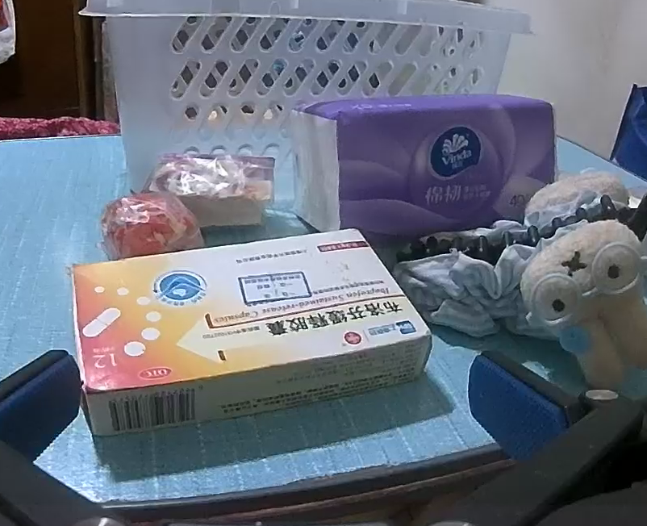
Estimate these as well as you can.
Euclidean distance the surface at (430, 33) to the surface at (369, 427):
9.5 inches
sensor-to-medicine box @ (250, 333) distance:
7.8 inches
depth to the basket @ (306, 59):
12.8 inches
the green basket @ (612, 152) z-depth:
Not in frame
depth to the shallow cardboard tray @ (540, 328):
Not in the image
